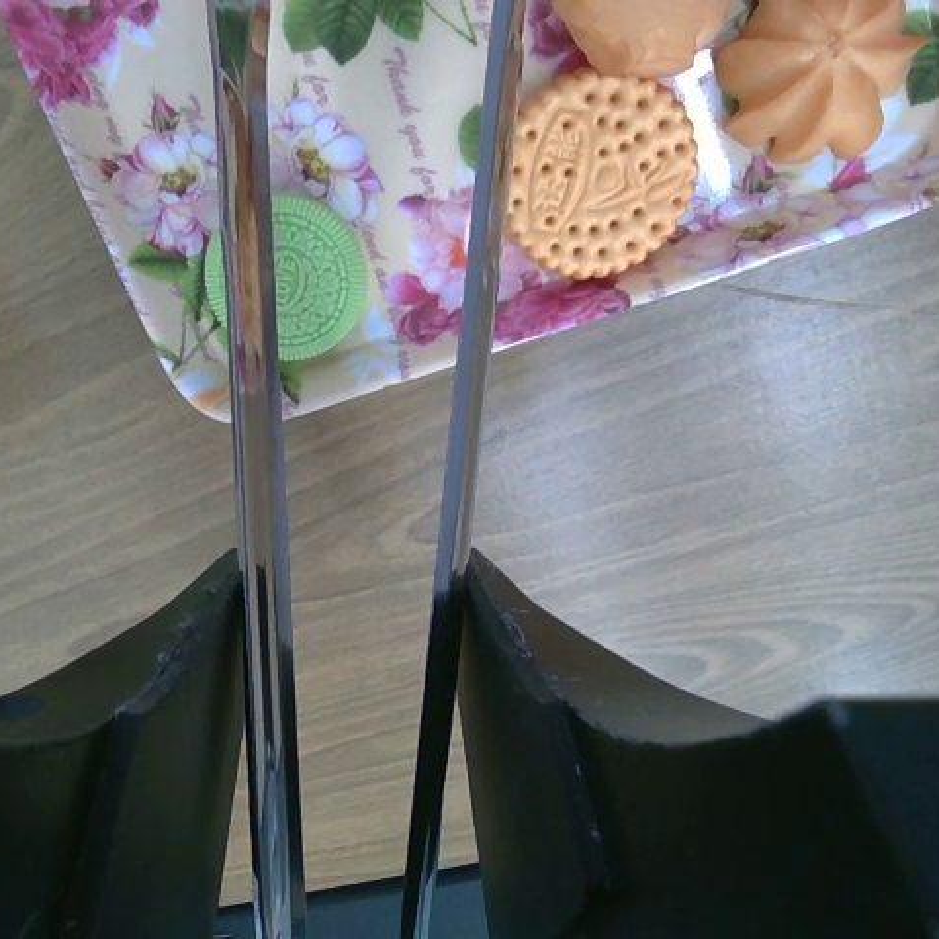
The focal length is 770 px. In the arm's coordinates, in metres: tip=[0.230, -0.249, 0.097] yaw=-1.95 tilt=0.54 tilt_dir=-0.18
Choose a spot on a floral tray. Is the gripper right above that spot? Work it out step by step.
Floral tray: pixel (378, 79)
Where the gripper would land: (390, 433)
Offset right in the picture ≈ -0.003 m
Offset up in the picture ≈ 0.096 m
Picture right, in the arm's axes = (cos(yaw), sin(yaw)) = (cos(-1.95), sin(-1.95)) = (-0.370, -0.929)
Picture up, in the arm's axes = (-sin(yaw), cos(yaw)) = (0.929, -0.370)
Move = offset right × picture right + offset up × picture up = -0.003 × (-0.370, -0.929) + 0.096 × (0.929, -0.370) = (0.090, -0.033) m
Goal = tip + move = (0.230, -0.249) + (0.090, -0.033) = (0.320, -0.282) m
Length of the move = √(0.090² + (-0.033)²) = 0.096 m
Lined up (within 0.02 m)? 0.096 ≥ 0.02, so no
